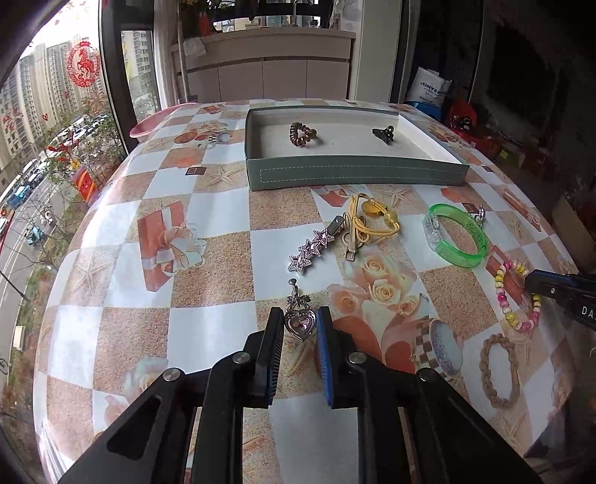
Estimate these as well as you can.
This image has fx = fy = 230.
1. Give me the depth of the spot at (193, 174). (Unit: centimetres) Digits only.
24.6
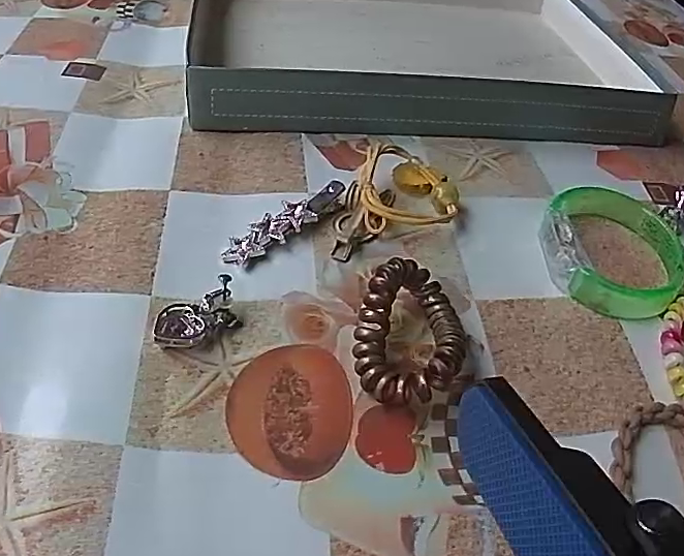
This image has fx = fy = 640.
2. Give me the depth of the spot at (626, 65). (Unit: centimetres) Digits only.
39.0
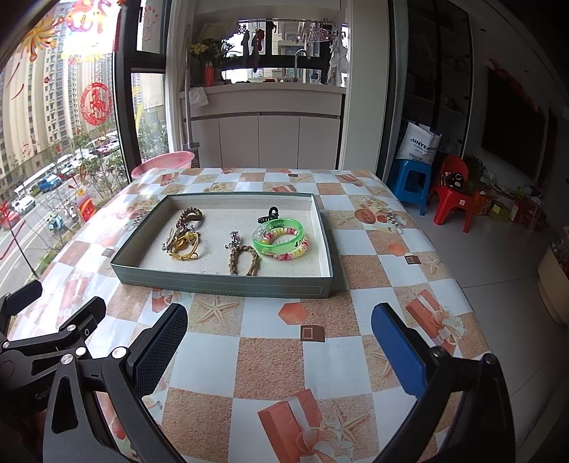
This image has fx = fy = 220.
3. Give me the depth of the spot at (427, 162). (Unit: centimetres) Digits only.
132.4
